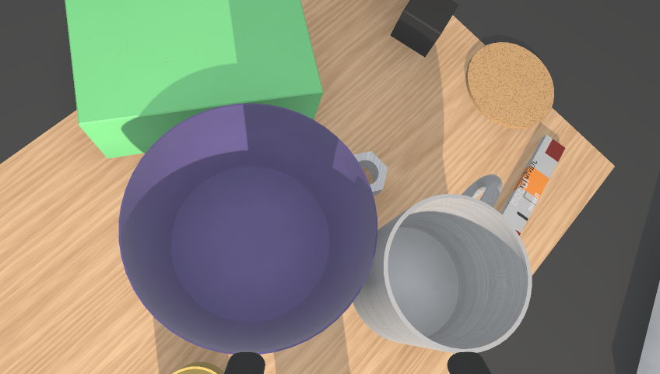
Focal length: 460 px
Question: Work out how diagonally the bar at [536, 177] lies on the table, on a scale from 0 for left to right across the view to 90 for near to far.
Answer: about 56 degrees

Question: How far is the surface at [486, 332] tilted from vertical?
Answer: about 0 degrees

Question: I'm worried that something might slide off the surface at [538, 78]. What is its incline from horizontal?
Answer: about 0 degrees

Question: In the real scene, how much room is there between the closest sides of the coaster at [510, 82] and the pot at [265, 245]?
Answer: about 16.2 cm

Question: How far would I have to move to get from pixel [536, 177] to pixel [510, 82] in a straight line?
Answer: about 9.2 cm

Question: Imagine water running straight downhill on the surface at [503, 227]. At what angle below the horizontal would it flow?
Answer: about 89 degrees

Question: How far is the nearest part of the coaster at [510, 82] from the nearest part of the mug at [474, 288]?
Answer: about 9.0 cm

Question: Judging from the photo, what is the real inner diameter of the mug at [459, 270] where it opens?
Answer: about 8.6 cm

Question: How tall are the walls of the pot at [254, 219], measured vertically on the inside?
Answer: about 7.6 cm

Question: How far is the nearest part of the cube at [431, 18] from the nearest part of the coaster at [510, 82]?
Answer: about 3.7 cm

